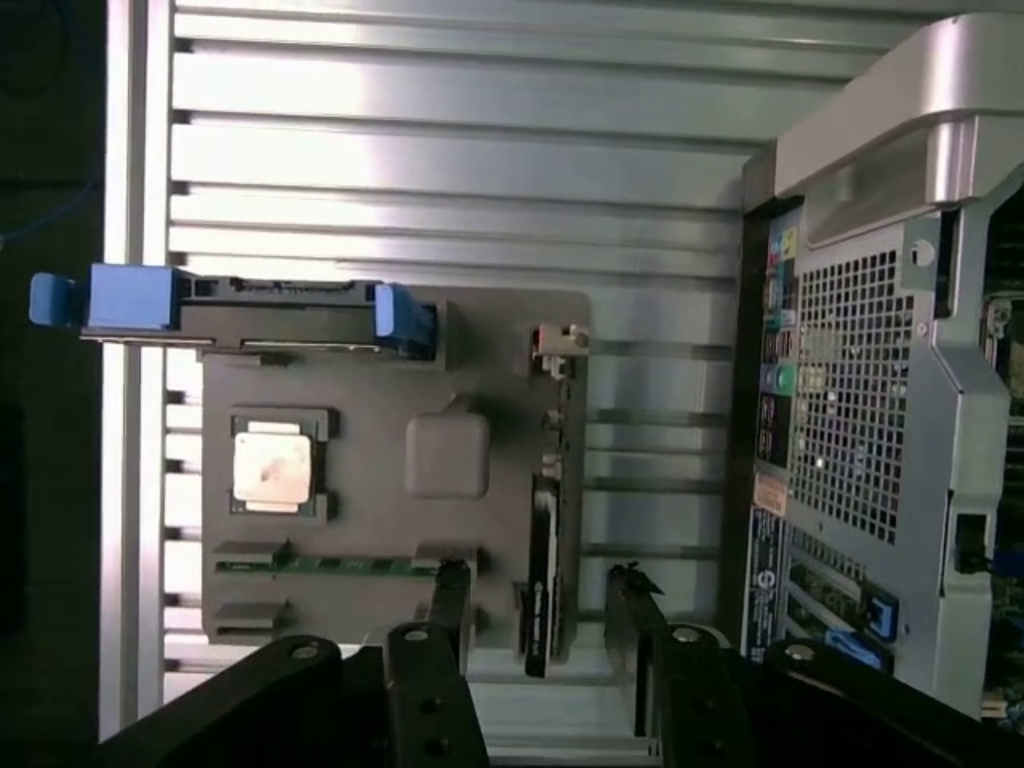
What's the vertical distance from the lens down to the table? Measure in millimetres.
365 millimeters
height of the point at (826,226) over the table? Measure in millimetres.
74 millimeters
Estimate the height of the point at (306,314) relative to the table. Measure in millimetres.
156 millimeters
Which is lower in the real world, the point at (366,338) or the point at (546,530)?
the point at (546,530)
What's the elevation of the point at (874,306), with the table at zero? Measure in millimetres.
112 millimeters
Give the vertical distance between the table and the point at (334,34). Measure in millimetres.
0 millimeters
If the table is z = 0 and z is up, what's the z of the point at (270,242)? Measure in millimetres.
0 millimeters
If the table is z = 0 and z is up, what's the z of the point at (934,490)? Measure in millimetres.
158 millimeters
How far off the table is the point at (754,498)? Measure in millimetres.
17 millimeters
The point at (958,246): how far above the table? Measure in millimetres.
151 millimeters
